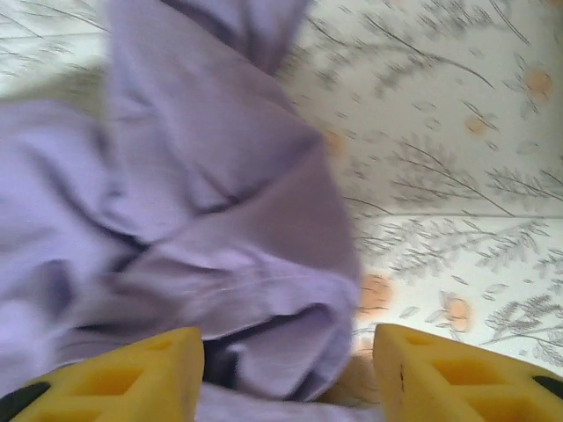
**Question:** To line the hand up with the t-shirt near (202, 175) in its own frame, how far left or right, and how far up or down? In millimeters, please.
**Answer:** left 35 millimeters, then up 24 millimeters

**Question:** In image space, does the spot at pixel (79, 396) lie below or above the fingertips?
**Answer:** below

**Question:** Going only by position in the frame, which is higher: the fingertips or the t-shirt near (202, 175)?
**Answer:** the t-shirt near (202, 175)

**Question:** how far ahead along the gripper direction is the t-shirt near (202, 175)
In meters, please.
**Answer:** 0.067 meters

